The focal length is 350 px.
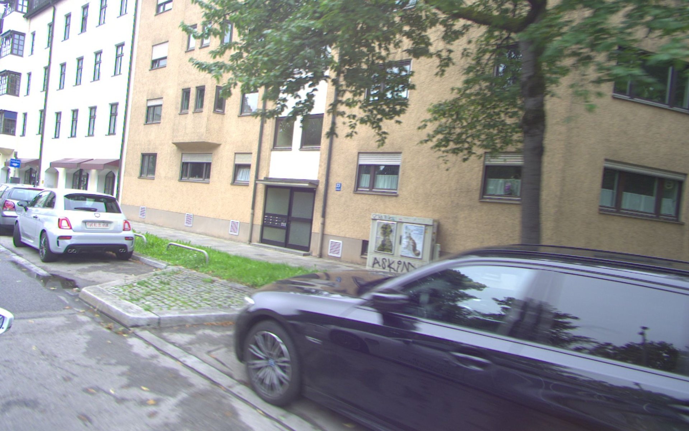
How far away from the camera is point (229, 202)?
14.9 m

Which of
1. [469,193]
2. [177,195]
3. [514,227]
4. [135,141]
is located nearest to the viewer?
[514,227]

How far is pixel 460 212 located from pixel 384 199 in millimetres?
2380

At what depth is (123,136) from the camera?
64.6ft

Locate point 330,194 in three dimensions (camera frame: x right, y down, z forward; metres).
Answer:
(-0.54, -1.01, 12.13)

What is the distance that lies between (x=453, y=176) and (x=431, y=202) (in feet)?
3.04

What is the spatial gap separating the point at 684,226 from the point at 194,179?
17.5 meters

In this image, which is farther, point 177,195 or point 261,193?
point 177,195

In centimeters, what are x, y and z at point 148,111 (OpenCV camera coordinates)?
(-1057, -581, 1891)

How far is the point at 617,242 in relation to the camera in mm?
8875

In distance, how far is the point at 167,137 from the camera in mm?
17568

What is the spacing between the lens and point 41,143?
26.8m

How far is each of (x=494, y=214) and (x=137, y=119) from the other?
61.9 feet

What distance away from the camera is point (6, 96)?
95.8 feet

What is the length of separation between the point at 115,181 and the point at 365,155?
1622 cm

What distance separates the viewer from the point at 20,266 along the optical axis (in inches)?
327

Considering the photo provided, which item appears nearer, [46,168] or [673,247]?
[673,247]

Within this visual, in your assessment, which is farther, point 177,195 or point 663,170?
point 177,195

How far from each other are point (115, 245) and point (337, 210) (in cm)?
640

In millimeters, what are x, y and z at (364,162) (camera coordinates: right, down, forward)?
(609, -1975, 11516)

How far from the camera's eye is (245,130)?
14584 millimetres

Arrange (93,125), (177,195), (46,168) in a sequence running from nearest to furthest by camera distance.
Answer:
(177,195)
(93,125)
(46,168)

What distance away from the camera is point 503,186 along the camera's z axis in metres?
9.40
